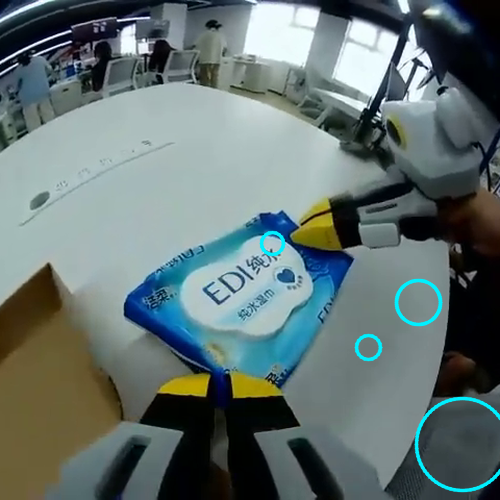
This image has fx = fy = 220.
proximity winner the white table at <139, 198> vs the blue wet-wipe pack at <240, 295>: blue wet-wipe pack
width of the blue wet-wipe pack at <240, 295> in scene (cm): 11.2
